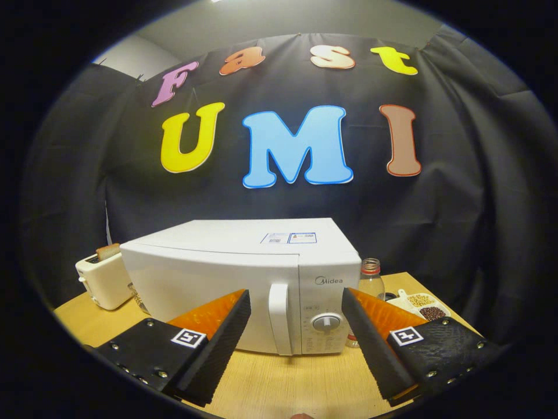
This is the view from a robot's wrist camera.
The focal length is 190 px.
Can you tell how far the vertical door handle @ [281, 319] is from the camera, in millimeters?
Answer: 182 mm
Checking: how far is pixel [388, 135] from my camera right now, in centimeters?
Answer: 50.1 cm
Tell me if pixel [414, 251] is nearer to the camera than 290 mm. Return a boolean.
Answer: false
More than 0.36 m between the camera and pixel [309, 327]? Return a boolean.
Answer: false
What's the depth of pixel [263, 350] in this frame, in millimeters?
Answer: 230 mm
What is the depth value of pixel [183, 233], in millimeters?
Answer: 345 mm
